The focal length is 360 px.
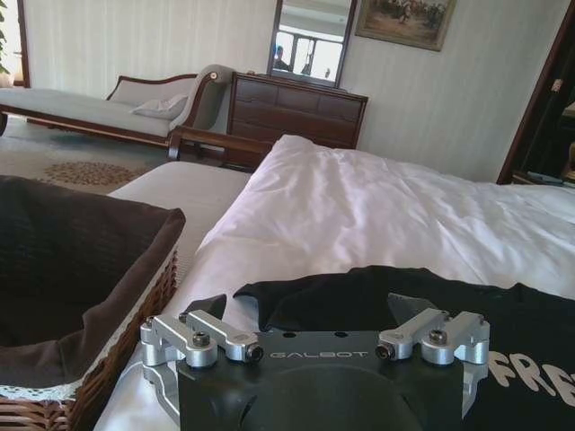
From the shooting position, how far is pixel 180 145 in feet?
5.381

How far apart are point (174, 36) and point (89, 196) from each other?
323.4 centimetres

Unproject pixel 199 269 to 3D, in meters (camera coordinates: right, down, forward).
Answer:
(-0.106, 0.059, 0.424)

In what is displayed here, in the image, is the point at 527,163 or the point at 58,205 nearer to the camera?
the point at 58,205

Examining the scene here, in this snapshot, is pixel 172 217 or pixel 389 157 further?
pixel 389 157

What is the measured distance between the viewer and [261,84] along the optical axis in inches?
114.09

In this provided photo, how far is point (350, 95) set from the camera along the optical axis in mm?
2898

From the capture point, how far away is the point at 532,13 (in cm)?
302.1

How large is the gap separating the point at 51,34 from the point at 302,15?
230.2 centimetres

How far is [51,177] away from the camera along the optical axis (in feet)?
7.455

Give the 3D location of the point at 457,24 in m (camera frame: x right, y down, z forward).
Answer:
(1.488, -1.718, 3.072)

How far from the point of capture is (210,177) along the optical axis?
1450mm

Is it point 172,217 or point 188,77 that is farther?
point 188,77

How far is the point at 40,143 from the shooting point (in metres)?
2.900

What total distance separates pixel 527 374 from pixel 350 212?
450 millimetres

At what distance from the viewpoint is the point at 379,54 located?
3.183 m

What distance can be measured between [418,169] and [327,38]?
7.010 feet

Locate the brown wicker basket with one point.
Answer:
(136,328)
